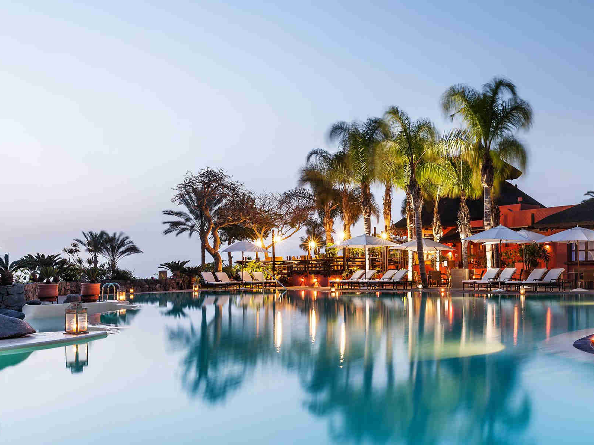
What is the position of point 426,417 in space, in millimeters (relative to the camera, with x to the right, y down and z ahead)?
(995, 1502, 4413)

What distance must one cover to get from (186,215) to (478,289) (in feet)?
72.3

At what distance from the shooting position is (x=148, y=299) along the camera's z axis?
20.6 m

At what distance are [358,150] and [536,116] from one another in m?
7.42

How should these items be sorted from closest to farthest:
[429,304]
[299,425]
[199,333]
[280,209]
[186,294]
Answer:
[299,425], [199,333], [429,304], [186,294], [280,209]

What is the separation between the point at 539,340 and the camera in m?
8.19

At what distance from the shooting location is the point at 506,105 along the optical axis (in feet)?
72.1

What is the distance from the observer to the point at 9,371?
257 inches

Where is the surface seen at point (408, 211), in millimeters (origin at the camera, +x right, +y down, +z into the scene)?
(5071, -499, 26202)

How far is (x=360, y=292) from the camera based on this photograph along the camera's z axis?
21.8 meters

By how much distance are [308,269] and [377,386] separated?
903 inches

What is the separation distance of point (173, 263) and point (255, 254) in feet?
14.7

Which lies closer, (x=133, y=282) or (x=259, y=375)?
(x=259, y=375)

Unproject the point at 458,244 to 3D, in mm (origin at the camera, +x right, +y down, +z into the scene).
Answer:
(8793, 1221, 31169)

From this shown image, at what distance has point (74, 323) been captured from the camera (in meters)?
9.23

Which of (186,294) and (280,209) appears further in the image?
(280,209)

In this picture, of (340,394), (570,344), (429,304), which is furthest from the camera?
(429,304)

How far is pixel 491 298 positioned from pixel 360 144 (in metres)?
10.1

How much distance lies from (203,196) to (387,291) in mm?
12733

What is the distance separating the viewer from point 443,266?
2905 cm

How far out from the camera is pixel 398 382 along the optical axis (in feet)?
18.3

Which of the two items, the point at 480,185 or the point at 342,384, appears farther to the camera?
the point at 480,185

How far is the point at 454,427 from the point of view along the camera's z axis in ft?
13.6
